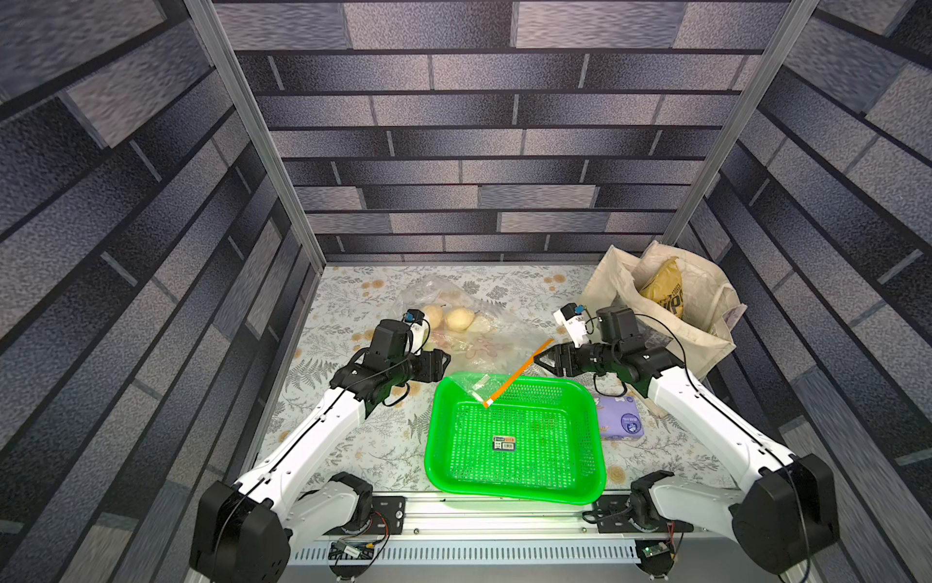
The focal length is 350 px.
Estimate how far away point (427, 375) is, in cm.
71.6
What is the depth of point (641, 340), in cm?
63.9
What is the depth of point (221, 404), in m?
0.782
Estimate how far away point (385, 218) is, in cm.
112.6
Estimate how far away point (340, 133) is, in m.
0.916
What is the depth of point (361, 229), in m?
1.160
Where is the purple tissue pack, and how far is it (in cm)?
(620, 417), 82.8 cm
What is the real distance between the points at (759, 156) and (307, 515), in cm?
116.6
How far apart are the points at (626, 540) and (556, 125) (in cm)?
97.1
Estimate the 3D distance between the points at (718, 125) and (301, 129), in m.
1.072
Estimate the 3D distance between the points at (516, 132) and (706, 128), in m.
0.490
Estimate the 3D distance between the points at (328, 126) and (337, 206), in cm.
25.2
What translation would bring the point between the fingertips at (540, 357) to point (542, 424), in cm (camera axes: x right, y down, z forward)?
2.0, 17.9, 7.5
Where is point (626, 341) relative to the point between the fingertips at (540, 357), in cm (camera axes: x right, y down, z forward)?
12.1, -5.9, -16.9
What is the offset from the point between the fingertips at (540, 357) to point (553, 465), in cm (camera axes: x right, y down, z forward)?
3.1, 25.3, 1.5
